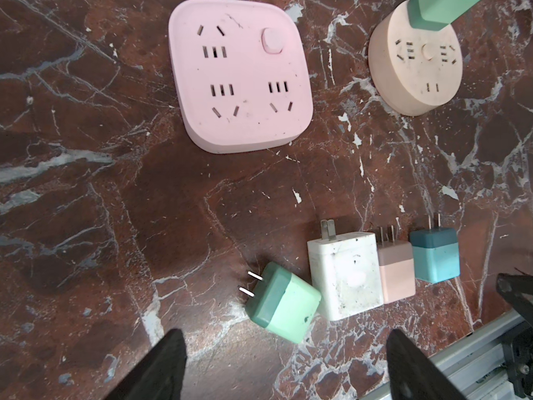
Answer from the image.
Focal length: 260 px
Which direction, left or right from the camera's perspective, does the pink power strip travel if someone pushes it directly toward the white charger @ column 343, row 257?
right
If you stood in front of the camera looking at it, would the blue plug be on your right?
no
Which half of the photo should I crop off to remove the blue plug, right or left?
right
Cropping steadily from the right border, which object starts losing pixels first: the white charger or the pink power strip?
the white charger
